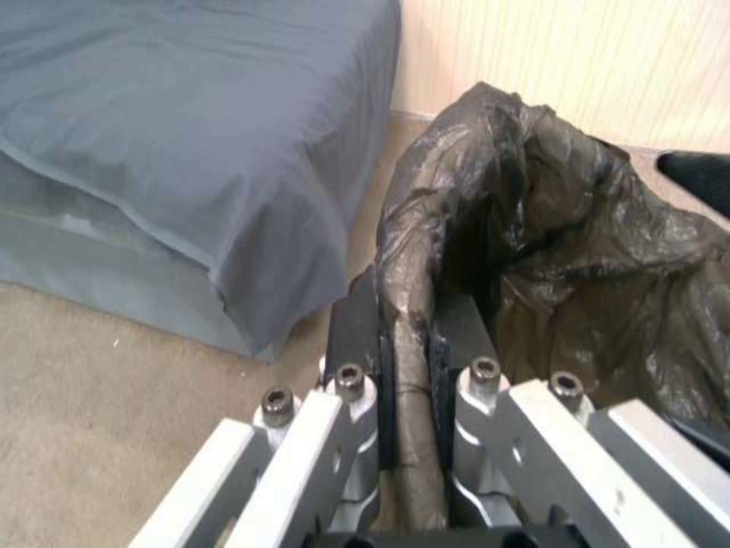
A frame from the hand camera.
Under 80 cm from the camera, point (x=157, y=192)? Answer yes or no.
Yes.
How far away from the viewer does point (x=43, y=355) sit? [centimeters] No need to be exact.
63 cm.
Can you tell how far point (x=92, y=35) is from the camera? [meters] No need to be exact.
0.62 m.
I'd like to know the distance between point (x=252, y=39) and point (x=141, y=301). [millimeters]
376 mm.
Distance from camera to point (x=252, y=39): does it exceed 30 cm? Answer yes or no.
Yes.
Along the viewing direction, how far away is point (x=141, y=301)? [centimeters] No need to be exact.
62 cm.
